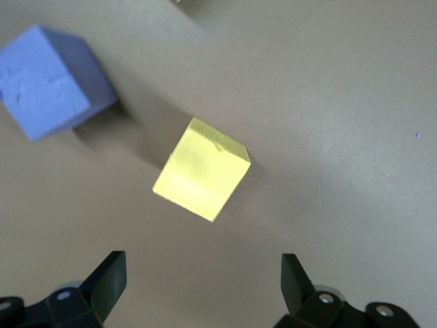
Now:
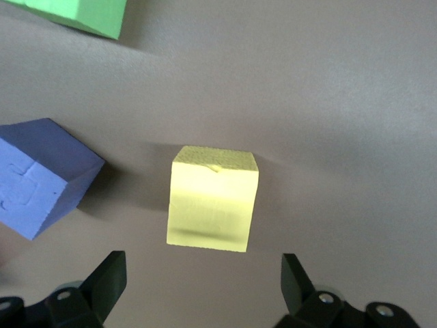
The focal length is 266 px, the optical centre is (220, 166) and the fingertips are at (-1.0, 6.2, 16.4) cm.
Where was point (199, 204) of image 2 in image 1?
[193, 169]
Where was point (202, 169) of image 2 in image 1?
[208, 143]
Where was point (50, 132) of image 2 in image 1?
[81, 53]
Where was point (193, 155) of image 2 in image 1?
[202, 128]
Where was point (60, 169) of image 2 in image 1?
[86, 91]
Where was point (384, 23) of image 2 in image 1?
[382, 93]
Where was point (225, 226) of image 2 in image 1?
[206, 195]
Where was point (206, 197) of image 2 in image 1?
[202, 166]
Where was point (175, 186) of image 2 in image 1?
[181, 147]
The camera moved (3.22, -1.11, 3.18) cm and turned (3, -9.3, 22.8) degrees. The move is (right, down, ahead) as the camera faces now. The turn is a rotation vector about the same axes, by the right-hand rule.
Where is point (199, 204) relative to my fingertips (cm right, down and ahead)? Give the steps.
Same point in image 1: (193, 169)
Lens distortion: small
Without the rotation = (193, 169) rotated by (-3, 9.3, -22.8) degrees = (241, 184)
Parallax in x = 241 - 199 = 42 px
Pixels from centre = 241 - 220 = 21 px
Depth = (focal length * move right - pixels from centre * move ahead) / parallax = (266 * 3.22 - 21 * 3.18) / 42 = (856.52 - 66.78) / 42 = 789.74 / 42 = 18.8 cm
Right of the camera = (x - centre x) * depth / focal length = (199 - 220) * 18.8 / 266 = -1.5 cm
Down from the camera = (y - centre y) * depth / focal length = (204 - 166) * 18.8 / 266 = 2.7 cm
Offset = (right, down, depth) - fingertips = (-1.5, 2.7, 18.8) - (-1.0, 6.2, 16.4) = (-0.5, -3.5, 2.4) cm
Would the fingertips close on that exact spot? no
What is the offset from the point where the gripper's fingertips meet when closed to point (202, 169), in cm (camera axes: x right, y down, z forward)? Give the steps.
Same point in image 1: (208, 143)
Lens distortion: small
Without the rotation = (208, 143) rotated by (-3, 9.3, -22.8) degrees = (245, 155)
Parallax in x = 245 - 202 = 43 px
Pixels from centre = 245 - 220 = 25 px
Depth = (focal length * move right - pixels from centre * move ahead) / parallax = (266 * 3.22 - 25 * 3.18) / 43 = (856.52 - 79.5) / 43 = 777.02 / 43 = 18.1 cm
Right of the camera = (x - centre x) * depth / focal length = (202 - 220) * 18.1 / 266 = -1.2 cm
Down from the camera = (y - centre y) * depth / focal length = (169 - 166) * 18.1 / 266 = 0.2 cm
Offset = (right, down, depth) - fingertips = (-1.2, 0.2, 18.1) - (-1.0, 6.2, 16.4) = (-0.2, -6.0, 1.7) cm
Would the fingertips close on that exact spot? no
